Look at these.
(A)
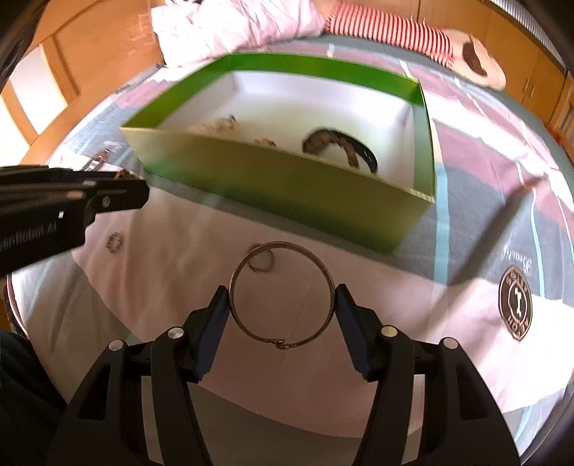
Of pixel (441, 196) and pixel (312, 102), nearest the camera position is pixel (441, 196).
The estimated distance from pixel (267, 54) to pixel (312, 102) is 4in.
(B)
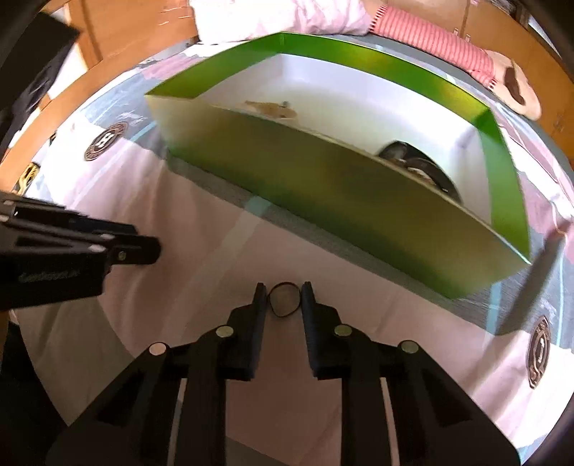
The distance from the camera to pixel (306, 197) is 5in.
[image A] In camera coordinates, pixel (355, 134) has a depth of 9in.
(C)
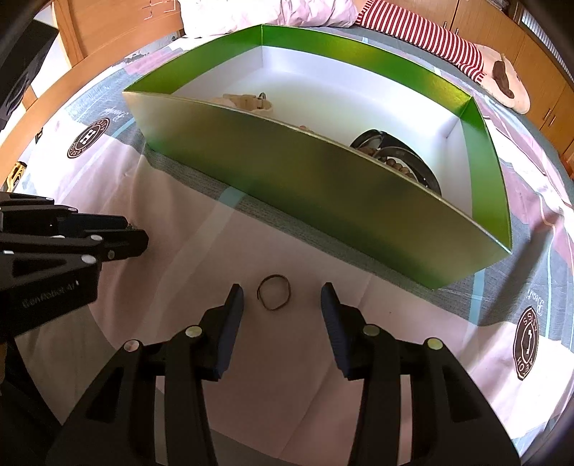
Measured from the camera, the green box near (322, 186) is 4in away.
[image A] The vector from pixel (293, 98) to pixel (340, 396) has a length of 13in.
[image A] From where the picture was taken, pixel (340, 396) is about 4in away.
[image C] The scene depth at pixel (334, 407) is 4in.
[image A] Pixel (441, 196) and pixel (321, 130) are 6in apart.
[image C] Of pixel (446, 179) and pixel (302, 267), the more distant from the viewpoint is pixel (446, 179).
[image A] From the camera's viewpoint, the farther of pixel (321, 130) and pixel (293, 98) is pixel (293, 98).
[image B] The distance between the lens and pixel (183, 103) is 4in.
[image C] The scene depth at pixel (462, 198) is 5in.
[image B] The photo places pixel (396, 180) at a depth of 3in.
